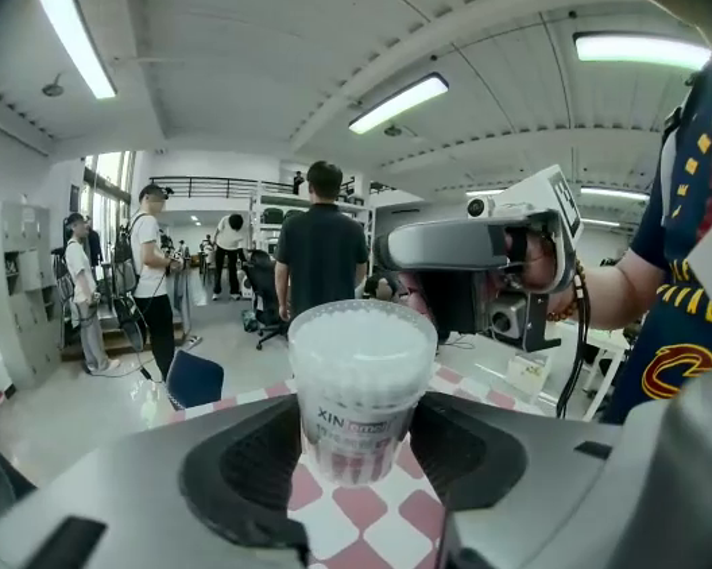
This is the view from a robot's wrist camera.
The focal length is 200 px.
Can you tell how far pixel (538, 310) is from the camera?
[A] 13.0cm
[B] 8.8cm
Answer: [A]
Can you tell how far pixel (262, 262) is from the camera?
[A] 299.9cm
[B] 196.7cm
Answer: [B]
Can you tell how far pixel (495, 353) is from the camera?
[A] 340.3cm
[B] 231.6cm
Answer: [B]
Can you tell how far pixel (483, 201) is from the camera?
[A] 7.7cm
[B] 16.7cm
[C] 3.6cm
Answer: [B]
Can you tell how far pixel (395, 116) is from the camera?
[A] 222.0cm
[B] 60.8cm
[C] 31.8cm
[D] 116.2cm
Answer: [A]
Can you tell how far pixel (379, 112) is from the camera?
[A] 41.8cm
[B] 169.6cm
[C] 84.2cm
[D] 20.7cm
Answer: [B]
